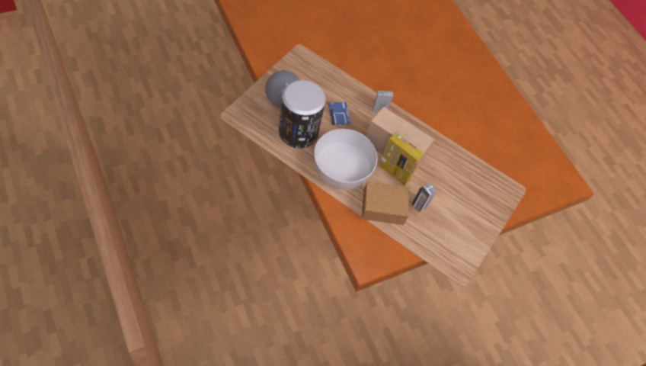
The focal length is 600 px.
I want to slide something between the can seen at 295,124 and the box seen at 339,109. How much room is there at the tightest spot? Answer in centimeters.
3
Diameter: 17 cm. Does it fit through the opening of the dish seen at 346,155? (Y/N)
N
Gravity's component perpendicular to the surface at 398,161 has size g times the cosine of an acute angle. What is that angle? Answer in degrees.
90
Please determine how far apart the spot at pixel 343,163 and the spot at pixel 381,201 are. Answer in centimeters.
11
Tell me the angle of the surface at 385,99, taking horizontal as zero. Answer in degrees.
89
